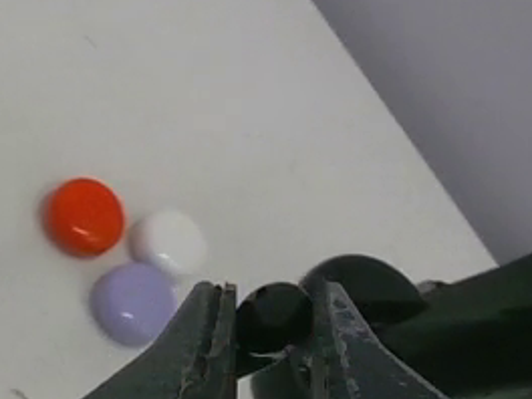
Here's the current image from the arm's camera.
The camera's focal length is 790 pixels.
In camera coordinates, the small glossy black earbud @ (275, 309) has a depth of 139 millimeters.
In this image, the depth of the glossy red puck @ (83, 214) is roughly 469 millimeters.
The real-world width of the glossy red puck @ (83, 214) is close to 49 millimeters.
